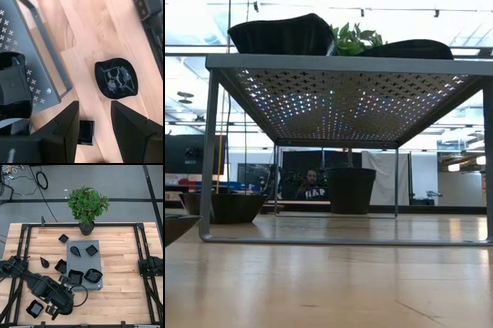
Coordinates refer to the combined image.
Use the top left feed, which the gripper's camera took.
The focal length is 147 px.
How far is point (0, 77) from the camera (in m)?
0.202
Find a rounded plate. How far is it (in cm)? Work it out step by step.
Position in the image: (116, 79)
Endpoints: (112, 59), (120, 98)
Size in the image = √((120 − 112)² + (98 − 59)²) = 40 px
True size ≈ 9.2 cm
Depth = focal length × true size ÷ size in the image = 147 × 9.2 ÷ 40 = 33.8 cm
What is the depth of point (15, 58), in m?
0.191
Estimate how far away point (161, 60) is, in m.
0.341
